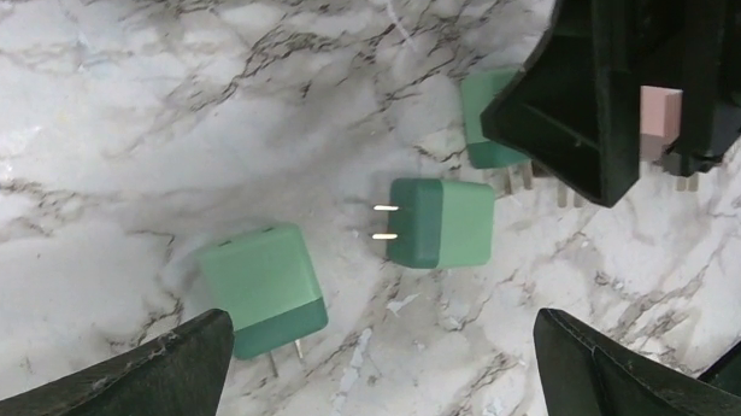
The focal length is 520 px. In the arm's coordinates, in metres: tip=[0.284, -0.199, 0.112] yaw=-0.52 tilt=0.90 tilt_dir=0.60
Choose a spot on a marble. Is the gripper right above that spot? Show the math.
Marble: pixel (152, 105)
Where the gripper would land: (306, 288)
Error right in the image ~ -0.052 m
Error up in the image ~ 0.071 m
Image right, in the arm's axes = (cos(yaw), sin(yaw)) = (cos(-0.52), sin(-0.52)) = (0.868, -0.497)
Image up, in the arm's axes = (-sin(yaw), cos(yaw)) = (0.497, 0.868)
Move = error right * image right + error up * image up = -0.052 * (0.868, -0.497) + 0.071 * (0.497, 0.868) = (-0.010, 0.087) m
New position = tip + move = (0.284, -0.199) + (-0.010, 0.087) = (0.274, -0.112) m
Length of the move = sqrt((-0.010)**2 + 0.087**2) = 0.088 m
Lined up (within 0.02 m)? 0.088 >= 0.02, so no
